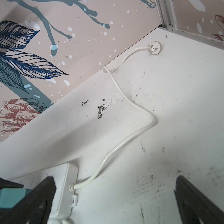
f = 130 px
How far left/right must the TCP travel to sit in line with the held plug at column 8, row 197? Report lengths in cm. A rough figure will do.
15 centimetres left.

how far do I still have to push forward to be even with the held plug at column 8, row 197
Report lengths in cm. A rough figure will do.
5 centimetres.

